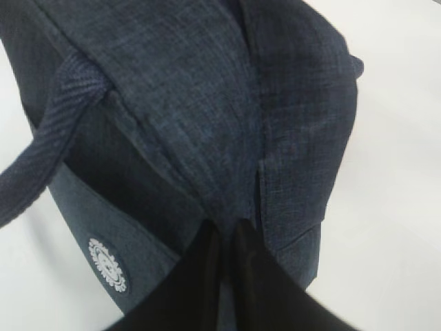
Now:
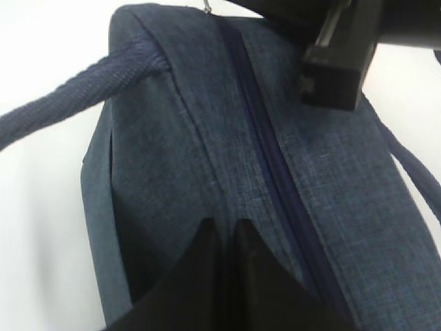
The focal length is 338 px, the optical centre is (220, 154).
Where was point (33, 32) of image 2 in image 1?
out of view
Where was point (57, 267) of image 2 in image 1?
[39, 256]
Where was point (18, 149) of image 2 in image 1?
out of view
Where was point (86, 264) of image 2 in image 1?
[66, 246]
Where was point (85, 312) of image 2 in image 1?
[75, 285]
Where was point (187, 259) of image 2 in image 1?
on the gripper
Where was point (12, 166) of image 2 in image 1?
out of view
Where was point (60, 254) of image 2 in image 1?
[39, 244]
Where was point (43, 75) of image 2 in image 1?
out of view
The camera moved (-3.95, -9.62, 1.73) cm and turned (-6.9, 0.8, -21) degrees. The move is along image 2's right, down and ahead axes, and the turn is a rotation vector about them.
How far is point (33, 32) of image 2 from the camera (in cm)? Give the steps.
Match in image 1: out of view, so can't triangulate
Estimated depth ≈ 34.7 cm
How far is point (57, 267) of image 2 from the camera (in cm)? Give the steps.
Match in image 1: (39, 256)
Lens distortion: small
Without the rotation = (39, 256) rotated by (6.9, -0.8, 21) degrees = (19, 143)
Parallax in y = 143 - 267 = -124 px
Pixels from centre = 143 - 154 = -11 px
Depth = (focal length × move down - pixels from centre × move ahead) / parallax = (338 × (-9.62) - (-11) × 1.73) / (-124) = (-3251.56 - (-19.03)) / (-124) = -3232.53 / (-124) = 26.1 cm
